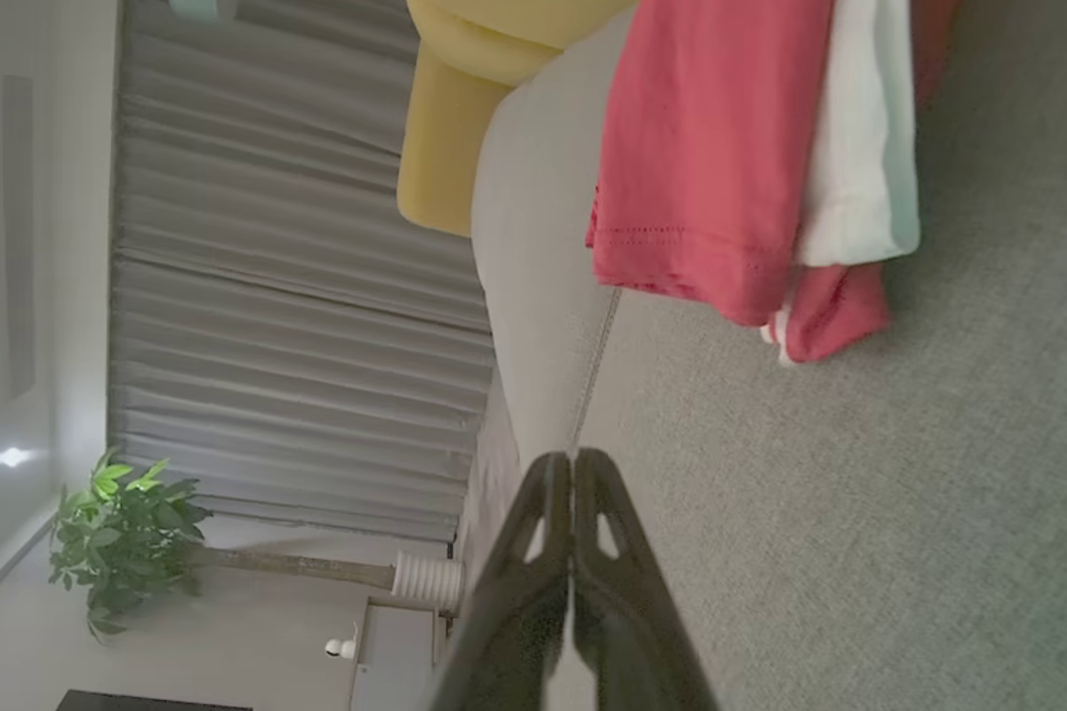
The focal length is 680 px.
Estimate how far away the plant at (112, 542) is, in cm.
318.3
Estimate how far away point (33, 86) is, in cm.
305.0
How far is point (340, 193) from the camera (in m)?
3.553
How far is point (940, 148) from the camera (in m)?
0.170
